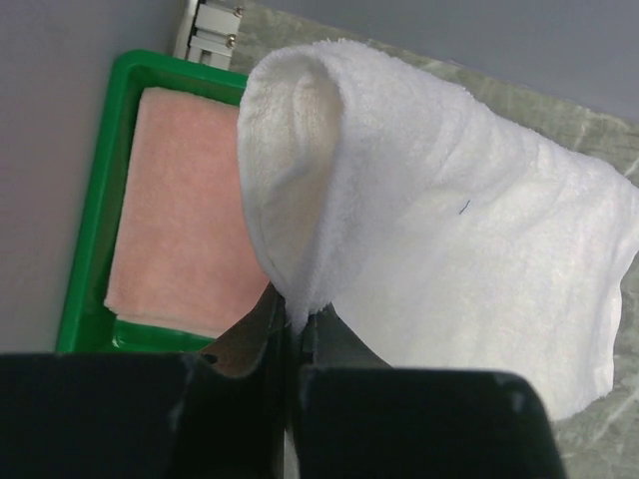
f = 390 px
1. So how far away from us is the green tray at 88,249 in this picture? No need to be exact. Use a full sentence.
The z-distance from the camera to the green tray at 88,249 is 27 centimeters.
2. Of the folded salmon-pink towel at 185,210 and the spot at pixel 280,306, which one is farther from the camera? Use a full sentence.
Looking at the spot at pixel 280,306 and the folded salmon-pink towel at 185,210, the one further back is the folded salmon-pink towel at 185,210.
3. Calculate the distance from the spot at pixel 39,165 to the folded salmon-pink towel at 185,210. No need to be exact. Use a full sentence.
Measured in 3D, the distance from the spot at pixel 39,165 to the folded salmon-pink towel at 185,210 is 11 centimeters.
4. Compared with the spot at pixel 398,414, is the spot at pixel 432,60 farther from the camera? (yes/no)
Yes
5. Distance of the spot at pixel 607,289 from the lens? No need to be exact. Use a full sentence.
Looking through the camera, the spot at pixel 607,289 is about 29 centimeters away.
6. Say the depth of the spot at pixel 623,452. No need to be exact. Use a full sentence.
The spot at pixel 623,452 is at a depth of 39 centimeters.
7. From the camera, how far is the spot at pixel 126,72? No need to be exact. Use a full sentence.
The distance from the camera to the spot at pixel 126,72 is 27 centimeters.
